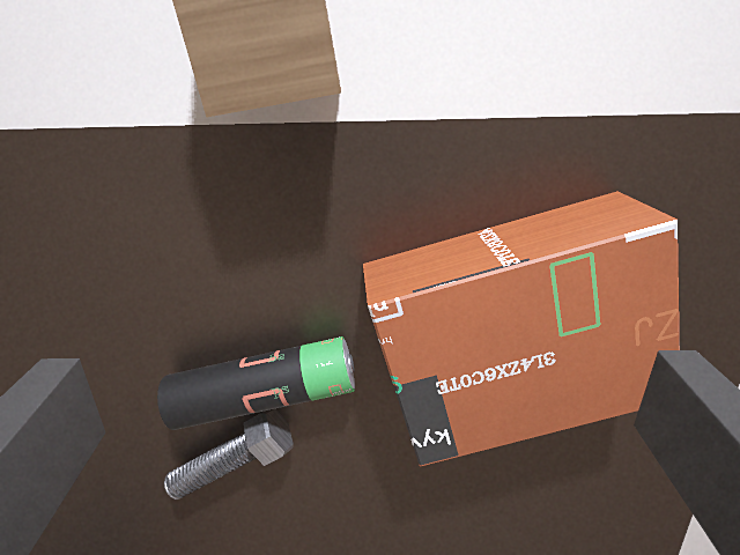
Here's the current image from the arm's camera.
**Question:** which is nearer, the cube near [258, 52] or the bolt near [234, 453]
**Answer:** the cube

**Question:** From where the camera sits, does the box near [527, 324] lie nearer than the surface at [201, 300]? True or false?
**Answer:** true

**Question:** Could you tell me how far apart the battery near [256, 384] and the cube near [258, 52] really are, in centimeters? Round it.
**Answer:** 11 cm

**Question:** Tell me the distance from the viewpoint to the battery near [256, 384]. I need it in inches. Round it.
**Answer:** 7 in

